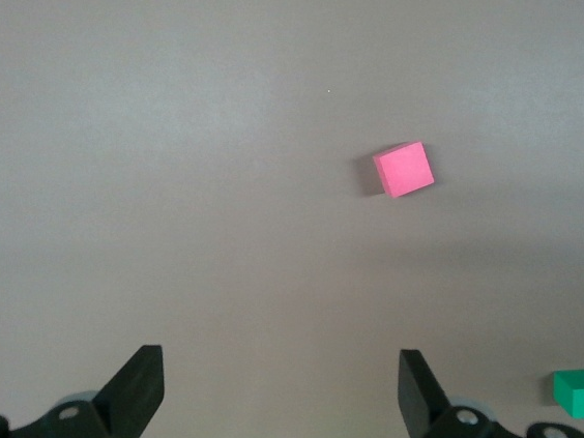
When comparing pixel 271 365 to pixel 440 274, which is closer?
pixel 440 274

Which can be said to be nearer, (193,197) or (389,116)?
(389,116)

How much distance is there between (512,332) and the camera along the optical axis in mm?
625

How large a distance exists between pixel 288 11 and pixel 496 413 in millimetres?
713

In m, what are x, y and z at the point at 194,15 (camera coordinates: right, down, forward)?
(-0.139, -0.289, 0.572)

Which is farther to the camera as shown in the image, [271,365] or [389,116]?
[271,365]

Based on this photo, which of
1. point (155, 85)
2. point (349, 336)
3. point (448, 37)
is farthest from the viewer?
point (349, 336)

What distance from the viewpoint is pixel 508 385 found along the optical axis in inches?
25.26

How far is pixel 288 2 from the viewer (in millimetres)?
560

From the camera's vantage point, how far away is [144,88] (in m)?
0.595

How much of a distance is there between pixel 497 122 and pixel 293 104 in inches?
11.72

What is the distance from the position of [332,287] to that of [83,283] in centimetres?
40.3

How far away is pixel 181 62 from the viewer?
0.585 metres

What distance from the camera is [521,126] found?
0.569m

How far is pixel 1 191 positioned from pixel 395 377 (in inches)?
27.27

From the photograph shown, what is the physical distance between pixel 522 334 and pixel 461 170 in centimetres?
28.7

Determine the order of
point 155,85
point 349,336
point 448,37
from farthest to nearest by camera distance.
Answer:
point 349,336 > point 155,85 > point 448,37

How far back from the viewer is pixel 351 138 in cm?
58.8

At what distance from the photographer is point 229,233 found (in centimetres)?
62.6

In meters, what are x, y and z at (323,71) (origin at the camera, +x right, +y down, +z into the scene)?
(0.046, -0.211, 0.574)

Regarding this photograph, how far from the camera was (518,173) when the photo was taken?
22.86 inches

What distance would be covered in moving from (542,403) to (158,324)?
645mm

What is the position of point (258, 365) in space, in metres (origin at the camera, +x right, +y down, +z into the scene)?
(-0.055, 0.241, 0.663)
